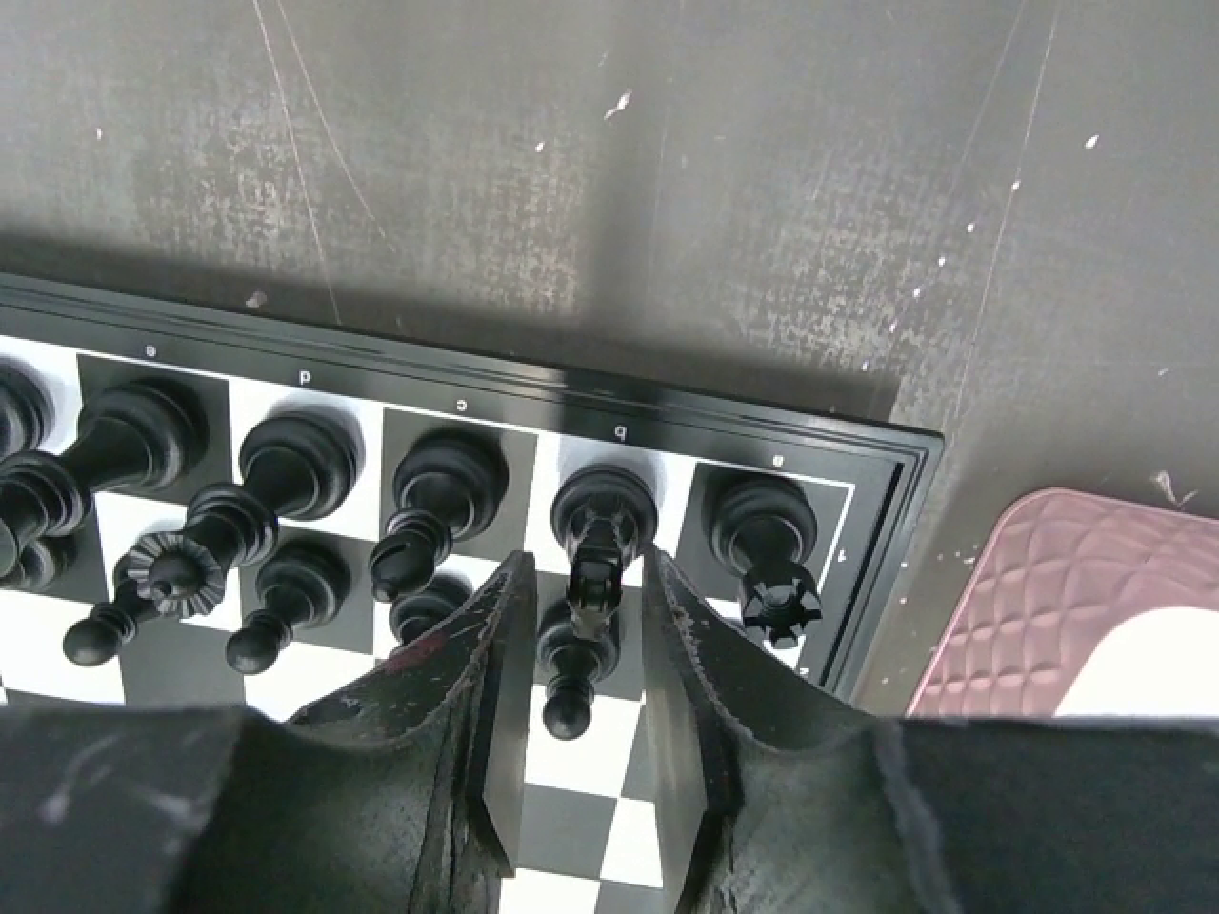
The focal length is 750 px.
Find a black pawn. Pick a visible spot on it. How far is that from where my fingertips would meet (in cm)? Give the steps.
Where the fingertips would meet: pixel (590, 564), depth: about 14.9 cm
Black pawn: pixel (301, 585), depth: about 17.7 cm
Ahead = object depth - fingertip depth = 17.7 - 14.9 = 2.8 cm
Right of the fingertips: about -6.9 cm
Down from the fingertips: about 0.9 cm
Distance = sqrt(ahead^2 + right^2 + down^2) = sqrt(2.8^2 + (-6.9)^2 + 0.9^2) = 7.5 cm
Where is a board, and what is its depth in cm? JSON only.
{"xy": [591, 855], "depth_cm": 22.1}
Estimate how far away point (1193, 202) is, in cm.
15.7
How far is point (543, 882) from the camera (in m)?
0.228
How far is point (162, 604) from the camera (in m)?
0.125
